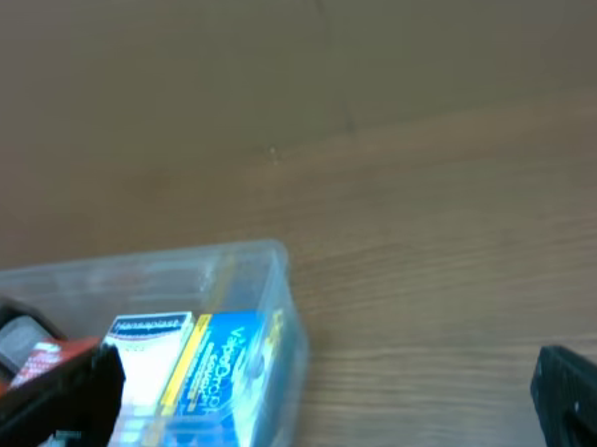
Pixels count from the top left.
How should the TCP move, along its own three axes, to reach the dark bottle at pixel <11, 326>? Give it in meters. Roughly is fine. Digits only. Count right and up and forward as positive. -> (-0.28, -0.18, 0.23)
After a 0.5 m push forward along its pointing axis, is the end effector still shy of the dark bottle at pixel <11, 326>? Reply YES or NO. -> NO
